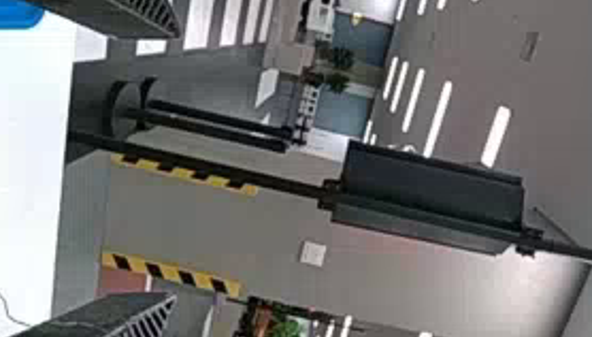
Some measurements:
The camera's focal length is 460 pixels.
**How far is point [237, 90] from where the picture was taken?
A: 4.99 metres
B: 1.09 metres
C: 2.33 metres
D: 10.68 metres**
A: 4.99 metres

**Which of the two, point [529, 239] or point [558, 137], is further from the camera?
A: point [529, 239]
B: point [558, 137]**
B: point [558, 137]

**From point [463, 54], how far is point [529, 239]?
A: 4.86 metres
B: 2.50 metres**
A: 4.86 metres

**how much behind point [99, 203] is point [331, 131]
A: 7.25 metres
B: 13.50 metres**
A: 7.25 metres

